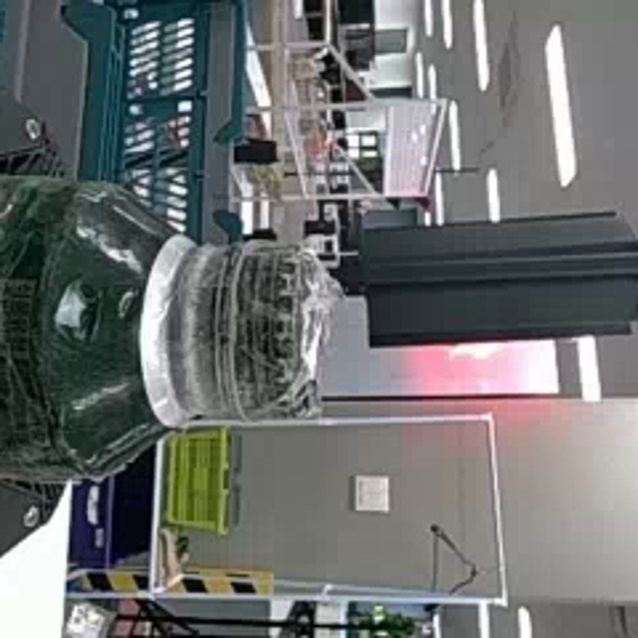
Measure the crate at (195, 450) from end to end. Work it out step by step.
Real size ≈ 30.8 cm
Edges: (198, 431), (198, 527)
Size in the image = 527 − 431 = 96 px
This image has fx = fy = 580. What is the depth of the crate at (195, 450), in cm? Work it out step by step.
Distance from the camera = focal length × real size ÷ size in the image = 580 × 30.8 ÷ 96 = 186.1 cm
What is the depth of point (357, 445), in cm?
217.6
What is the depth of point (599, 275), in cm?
144.5
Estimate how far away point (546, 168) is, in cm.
481.3
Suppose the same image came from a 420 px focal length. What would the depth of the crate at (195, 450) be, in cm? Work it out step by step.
Distance from the camera = focal length × real size ÷ size in the image = 420 × 30.8 ÷ 96 = 134.8 cm
